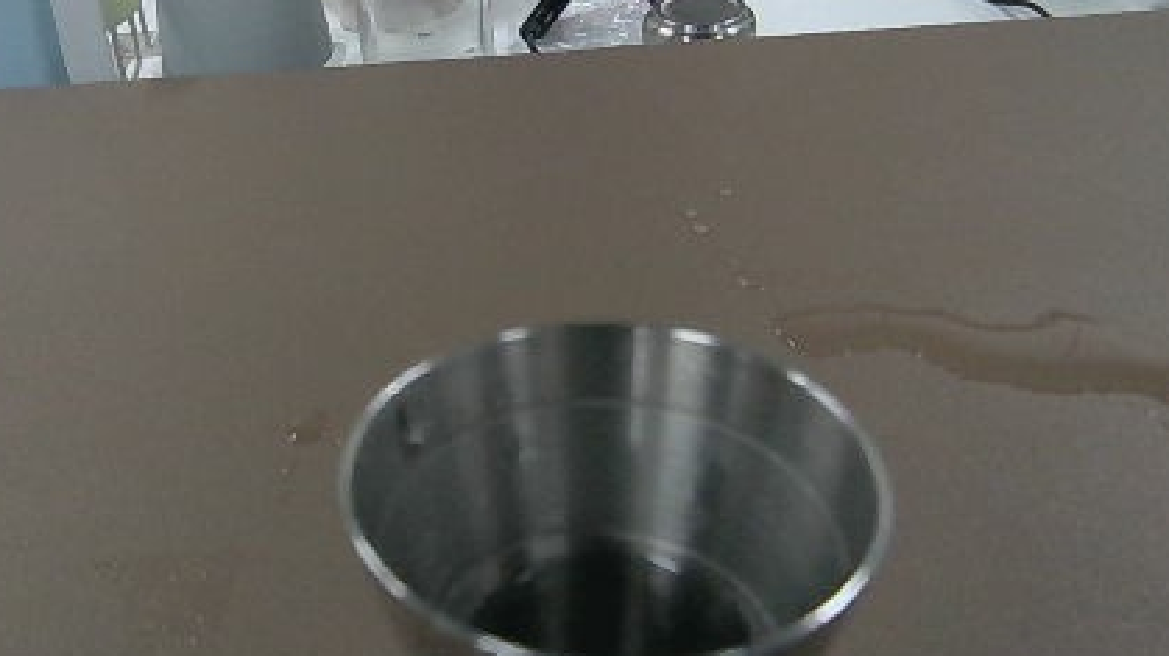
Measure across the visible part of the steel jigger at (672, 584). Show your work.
Actual size ≈ 6.3 cm
Endpoints: (378, 584), (869, 584)
Size in pixels = 869 - 378 = 491 px
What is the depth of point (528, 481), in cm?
20.4
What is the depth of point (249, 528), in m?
0.29
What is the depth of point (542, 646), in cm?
20.1
